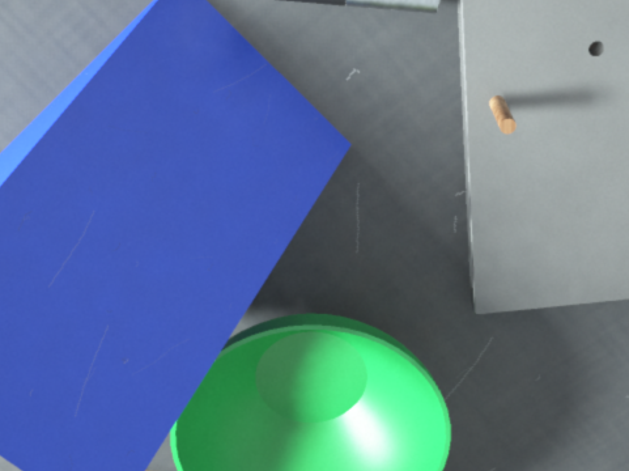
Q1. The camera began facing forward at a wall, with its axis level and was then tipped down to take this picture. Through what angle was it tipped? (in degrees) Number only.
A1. 62

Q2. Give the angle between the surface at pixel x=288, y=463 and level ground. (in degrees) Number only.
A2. 48

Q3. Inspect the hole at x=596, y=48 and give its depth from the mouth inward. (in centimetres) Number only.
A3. 0.7

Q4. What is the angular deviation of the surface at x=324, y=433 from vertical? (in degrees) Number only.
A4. 49

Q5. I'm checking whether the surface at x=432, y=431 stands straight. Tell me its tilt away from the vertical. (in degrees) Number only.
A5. 25

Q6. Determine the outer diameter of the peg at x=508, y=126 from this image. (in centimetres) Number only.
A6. 0.5

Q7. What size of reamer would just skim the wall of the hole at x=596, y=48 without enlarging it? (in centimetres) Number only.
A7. 0.5

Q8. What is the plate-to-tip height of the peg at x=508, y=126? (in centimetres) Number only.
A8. 2.0

